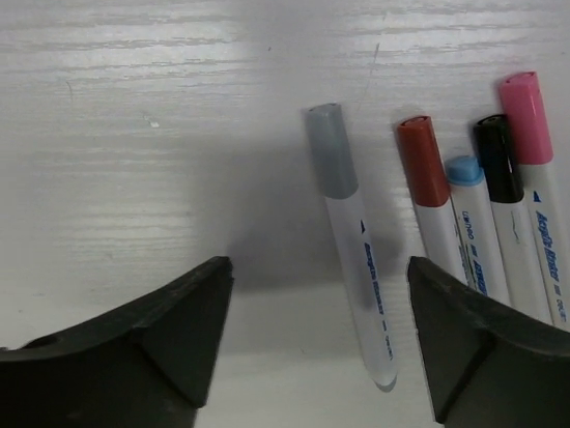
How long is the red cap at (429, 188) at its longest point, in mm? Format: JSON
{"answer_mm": 32}
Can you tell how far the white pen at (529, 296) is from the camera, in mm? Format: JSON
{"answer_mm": 165}
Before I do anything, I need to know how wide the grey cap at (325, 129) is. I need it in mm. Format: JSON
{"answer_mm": 13}
